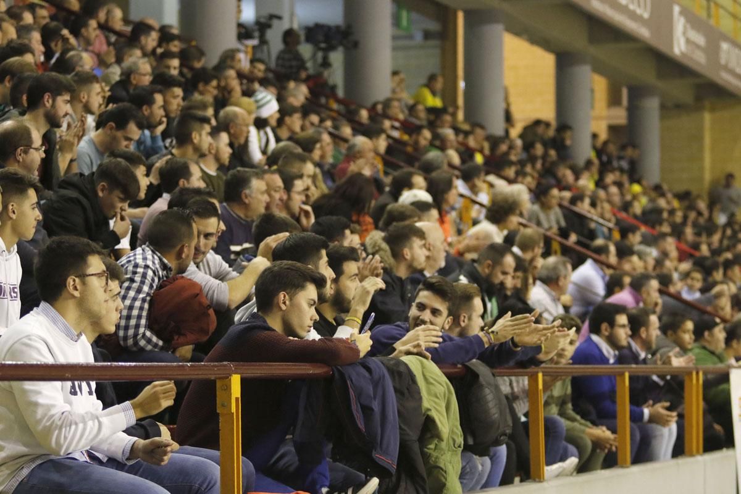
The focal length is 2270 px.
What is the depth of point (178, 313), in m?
9.049
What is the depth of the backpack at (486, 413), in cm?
923.4
